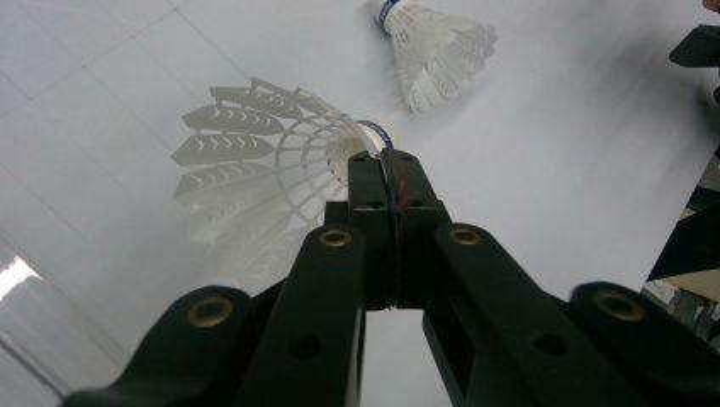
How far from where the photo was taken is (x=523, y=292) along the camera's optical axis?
0.062m

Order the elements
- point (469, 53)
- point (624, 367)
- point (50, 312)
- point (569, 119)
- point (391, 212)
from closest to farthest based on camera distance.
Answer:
1. point (624, 367)
2. point (391, 212)
3. point (50, 312)
4. point (469, 53)
5. point (569, 119)

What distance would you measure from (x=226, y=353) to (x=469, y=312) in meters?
0.039

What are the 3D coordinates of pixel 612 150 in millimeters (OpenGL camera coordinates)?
(195, 41, -281)

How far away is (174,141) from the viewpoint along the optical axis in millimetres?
199

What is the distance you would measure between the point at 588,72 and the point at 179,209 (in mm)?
316

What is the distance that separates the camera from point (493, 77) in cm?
26.8

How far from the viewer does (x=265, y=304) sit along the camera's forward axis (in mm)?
73

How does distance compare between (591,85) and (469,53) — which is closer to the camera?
(469,53)

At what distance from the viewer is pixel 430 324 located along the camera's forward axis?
8.4cm

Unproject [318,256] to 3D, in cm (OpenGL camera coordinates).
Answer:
(-0.8, -1.1, -7.4)

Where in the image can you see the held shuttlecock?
(270,178)

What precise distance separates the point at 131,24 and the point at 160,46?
0.020 metres

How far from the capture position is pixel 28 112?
0.183 m

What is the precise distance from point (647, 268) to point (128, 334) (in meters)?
0.332

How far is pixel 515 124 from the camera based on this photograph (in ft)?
0.864

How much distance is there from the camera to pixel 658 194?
0.283 m

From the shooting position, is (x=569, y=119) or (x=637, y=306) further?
(x=569, y=119)
